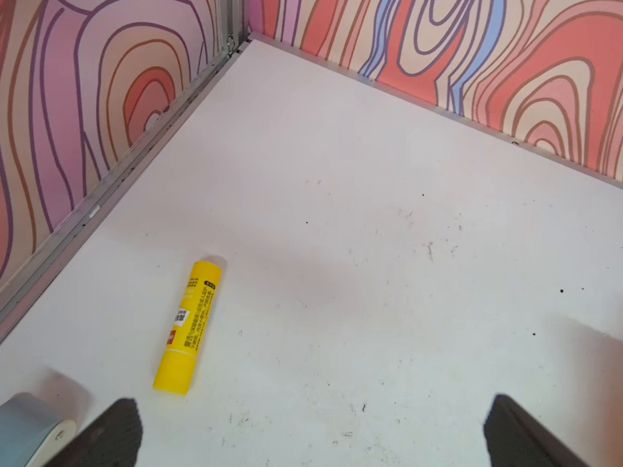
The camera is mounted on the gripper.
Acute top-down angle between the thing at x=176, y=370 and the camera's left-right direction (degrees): 81
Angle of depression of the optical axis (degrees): 59
